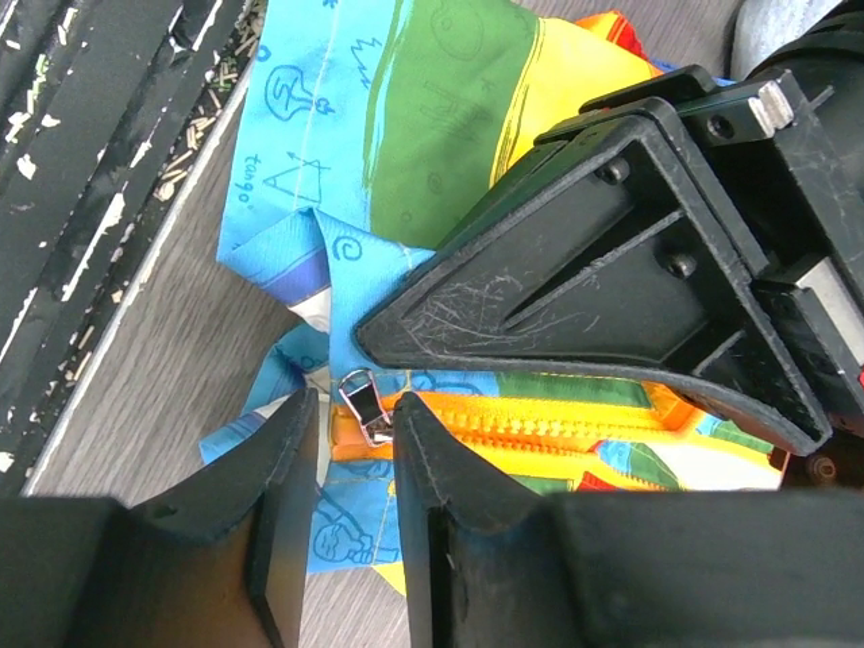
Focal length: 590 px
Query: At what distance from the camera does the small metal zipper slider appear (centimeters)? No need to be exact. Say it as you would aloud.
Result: fifteen centimetres
